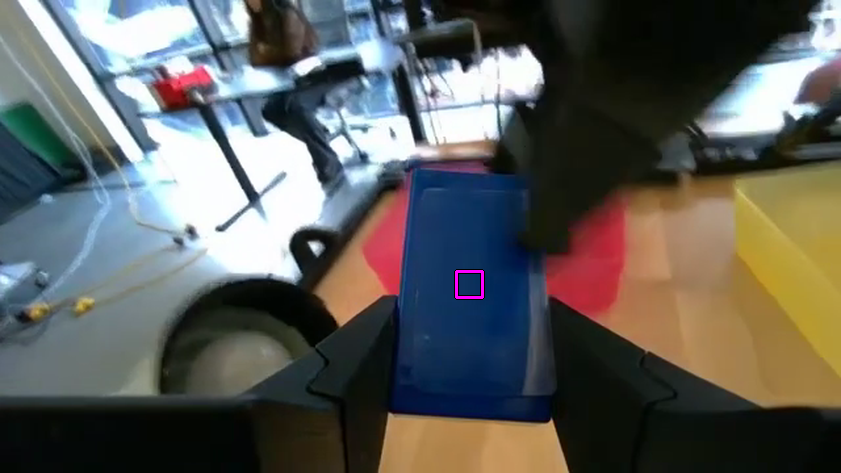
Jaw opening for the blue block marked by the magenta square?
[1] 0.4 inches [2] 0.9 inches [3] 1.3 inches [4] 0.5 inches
3
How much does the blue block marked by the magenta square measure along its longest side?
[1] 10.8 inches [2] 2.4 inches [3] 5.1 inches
2
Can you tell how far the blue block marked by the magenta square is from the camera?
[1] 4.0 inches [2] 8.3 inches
1
